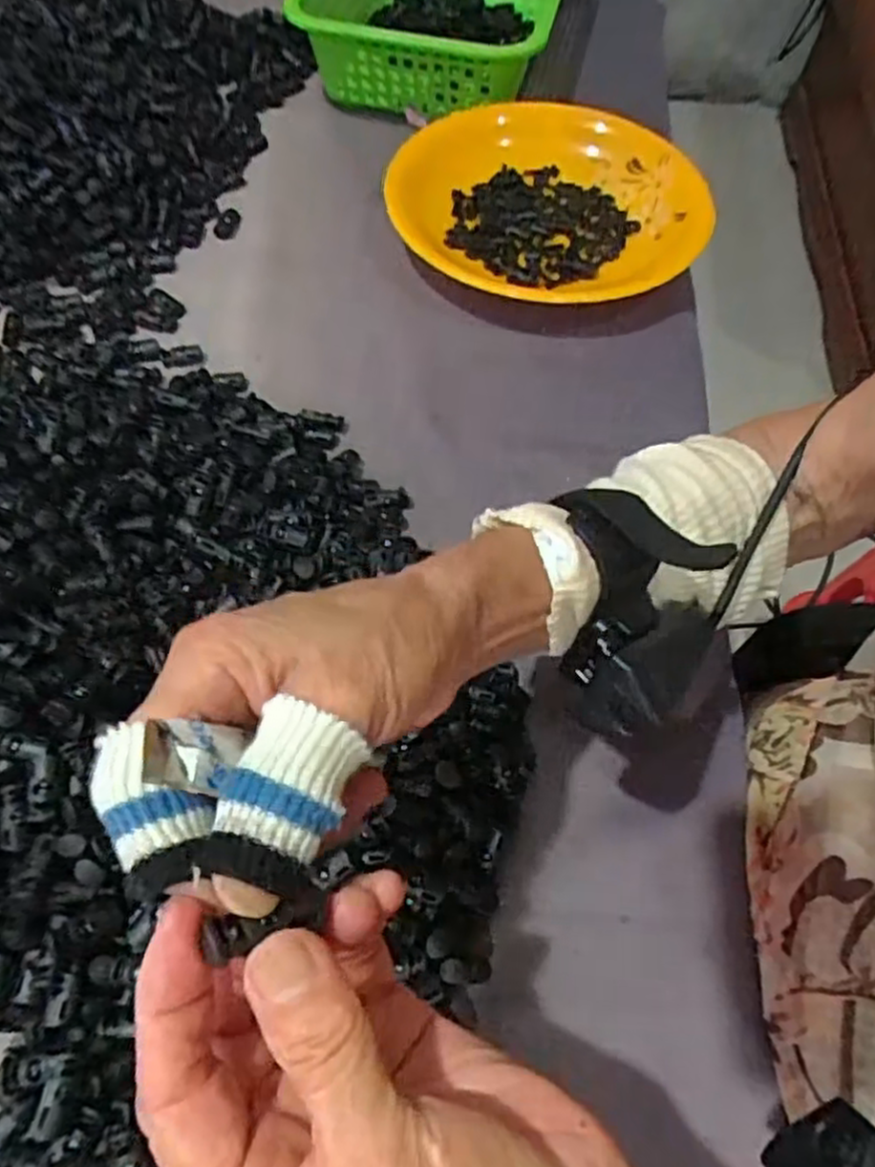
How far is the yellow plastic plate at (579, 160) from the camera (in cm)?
57.9
